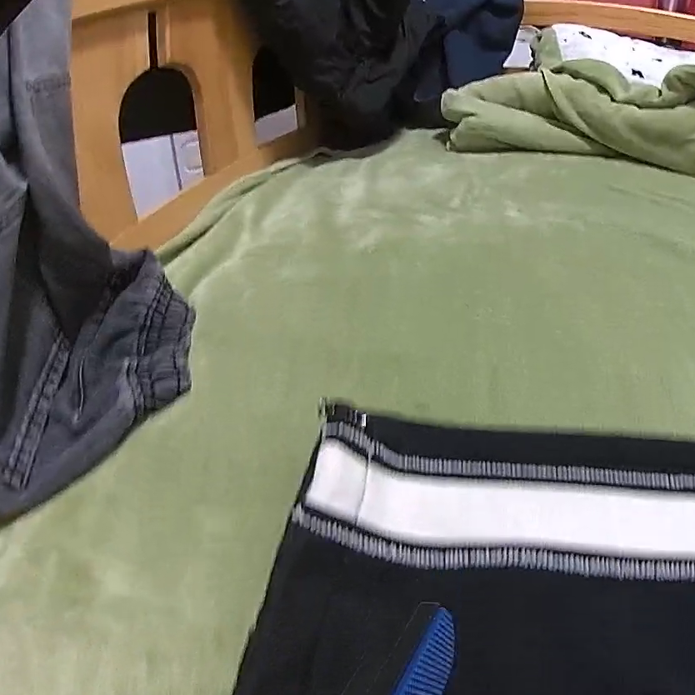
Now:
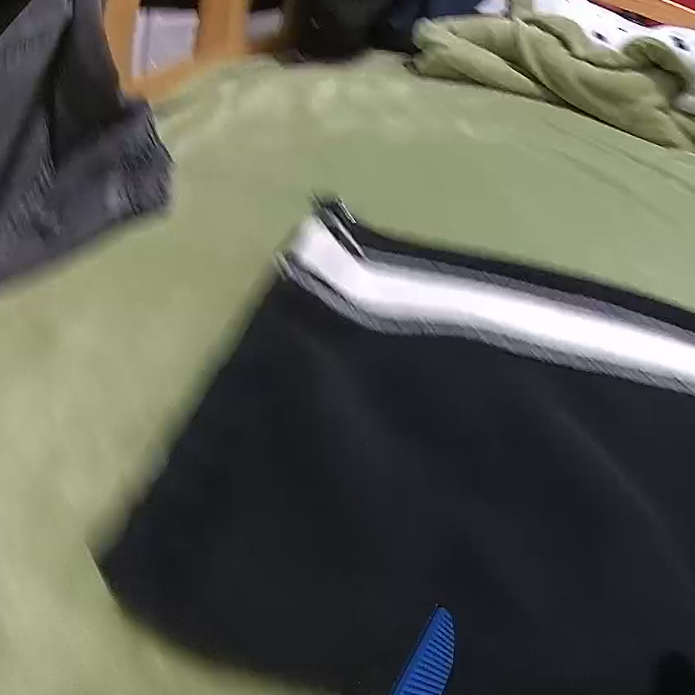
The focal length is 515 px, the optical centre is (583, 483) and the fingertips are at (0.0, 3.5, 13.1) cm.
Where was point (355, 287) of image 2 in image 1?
[385, 516]
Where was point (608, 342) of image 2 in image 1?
[682, 536]
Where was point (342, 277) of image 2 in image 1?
[368, 509]
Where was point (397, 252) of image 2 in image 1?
[432, 457]
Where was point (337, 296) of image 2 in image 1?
[364, 535]
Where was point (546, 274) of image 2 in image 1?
[613, 444]
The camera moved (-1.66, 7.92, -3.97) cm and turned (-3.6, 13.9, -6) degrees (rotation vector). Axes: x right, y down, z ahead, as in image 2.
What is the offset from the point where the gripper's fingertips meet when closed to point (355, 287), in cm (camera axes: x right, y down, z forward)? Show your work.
Same point in image 1: (385, 516)
Lens distortion: too large to triangulate
Depth ≈ 20.6 cm
Right of the camera ≈ -10.4 cm
Down from the camera ≈ -8.9 cm
Offset = (right, down, depth) - fingertips = (-10.4, -8.9, 20.6) - (0.0, 3.5, 13.1) = (-10.4, -12.4, 7.5) cm
Is that point where the fingertips would close? no
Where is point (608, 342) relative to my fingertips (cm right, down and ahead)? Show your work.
Same point in image 1: (682, 536)
Lens distortion: small
Corrected for the turn = (682, 536) rotated by (3.6, -13.9, 6) degrees = (552, 506)
Shift in y = 506 - 342 = 164 px
Pixels from centre = 506 - 483 = 23 px
Depth = (focal length * move down - pixels from centre * move ahead) / shift = (515 * 7.92 - 23 * (-3.97)) / 164 = (4078.8 - (-91.31)) / 164 = 4170.11 / 164 = 25.4 cm
Right of the camera ≈ 1.3 cm
Down from the camera ≈ -7.2 cm
Offset = (right, down, depth) - fingertips = (1.3, -7.2, 25.4) - (0.0, 3.5, 13.1) = (1.3, -10.7, 12.3) cm
Is that point where the fingertips would close? no
